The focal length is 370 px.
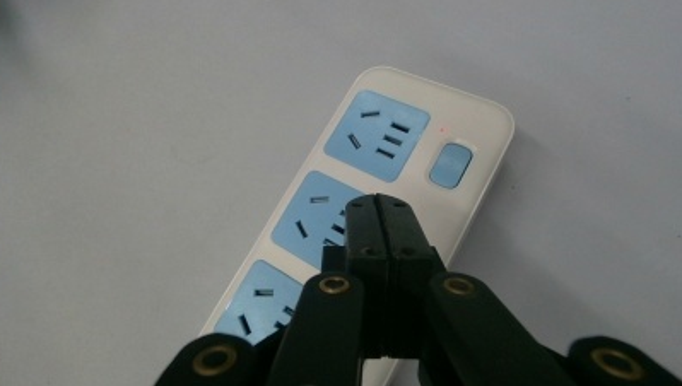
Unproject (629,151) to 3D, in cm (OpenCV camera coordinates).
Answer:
(12.1, -1.8, 15.6)

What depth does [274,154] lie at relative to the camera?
19.5cm

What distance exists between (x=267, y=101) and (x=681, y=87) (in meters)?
0.191

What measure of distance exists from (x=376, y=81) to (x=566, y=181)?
9.1 centimetres

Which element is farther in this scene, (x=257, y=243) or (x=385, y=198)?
(x=257, y=243)

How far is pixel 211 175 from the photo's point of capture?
0.201m

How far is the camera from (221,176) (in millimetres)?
199

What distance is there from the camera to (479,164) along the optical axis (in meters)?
0.139

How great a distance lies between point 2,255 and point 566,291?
0.994 ft

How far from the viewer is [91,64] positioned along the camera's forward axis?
25.6 centimetres

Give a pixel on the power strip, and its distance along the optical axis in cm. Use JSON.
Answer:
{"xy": [313, 214], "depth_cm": 14.7}

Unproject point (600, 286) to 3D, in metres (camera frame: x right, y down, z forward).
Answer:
(0.100, 0.036, 0.143)

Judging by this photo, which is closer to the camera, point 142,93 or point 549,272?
point 549,272

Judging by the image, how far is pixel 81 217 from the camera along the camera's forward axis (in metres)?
0.215

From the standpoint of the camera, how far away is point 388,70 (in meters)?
0.162

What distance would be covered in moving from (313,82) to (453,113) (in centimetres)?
8.7

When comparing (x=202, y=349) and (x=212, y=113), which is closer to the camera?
(x=202, y=349)

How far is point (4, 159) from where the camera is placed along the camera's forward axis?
0.247 meters
